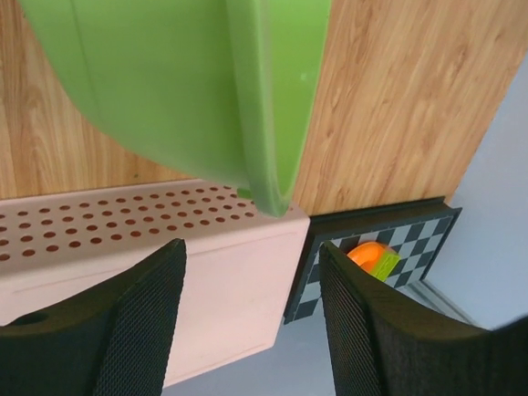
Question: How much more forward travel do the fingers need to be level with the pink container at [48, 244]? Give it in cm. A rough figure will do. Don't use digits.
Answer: Seven centimetres

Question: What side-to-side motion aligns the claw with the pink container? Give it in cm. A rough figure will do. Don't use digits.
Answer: Left by fifteen centimetres

